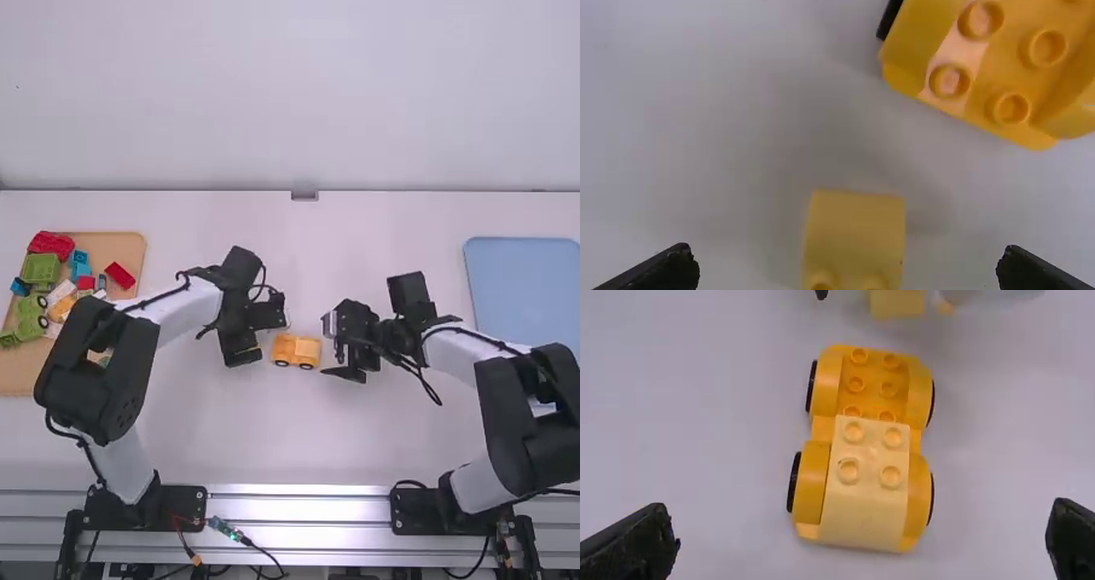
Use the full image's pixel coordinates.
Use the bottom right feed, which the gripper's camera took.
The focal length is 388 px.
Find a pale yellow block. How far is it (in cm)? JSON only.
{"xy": [869, 480], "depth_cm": 15.0}
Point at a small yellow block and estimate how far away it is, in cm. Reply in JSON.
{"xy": [894, 293], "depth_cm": 22.8}
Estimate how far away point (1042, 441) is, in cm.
21.2
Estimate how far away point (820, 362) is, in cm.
18.2
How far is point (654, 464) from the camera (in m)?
0.180
